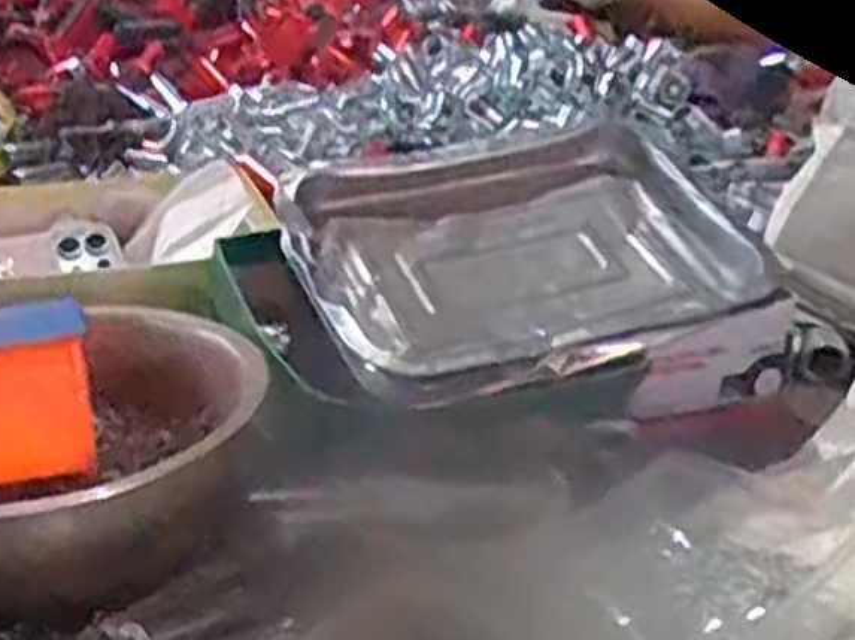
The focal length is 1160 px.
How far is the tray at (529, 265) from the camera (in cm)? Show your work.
Edge pixels: (303, 284), (726, 215)
Physical size: about 25.2 cm
Apparent size = sqrt((726 - 303)^2 + (284 - 215)^2) = 429 px
Depth = focal length * physical size / apparent size = 1160 * 25.2 / 429 = 68.1 cm
